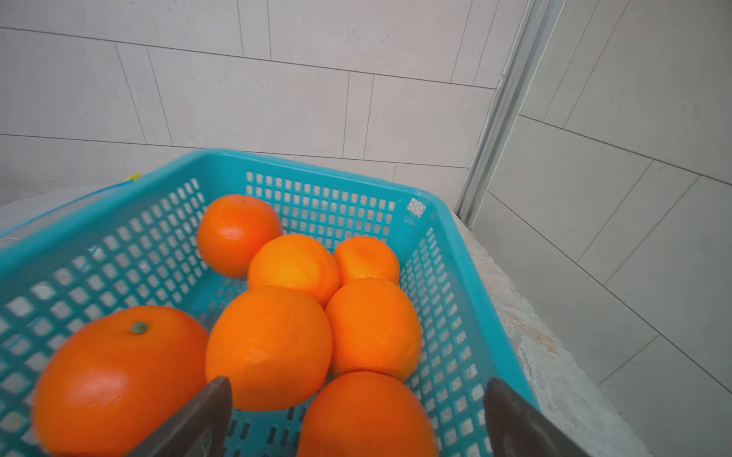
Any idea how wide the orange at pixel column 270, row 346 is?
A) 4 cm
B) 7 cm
B)
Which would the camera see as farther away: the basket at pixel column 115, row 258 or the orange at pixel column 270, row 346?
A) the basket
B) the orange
A)
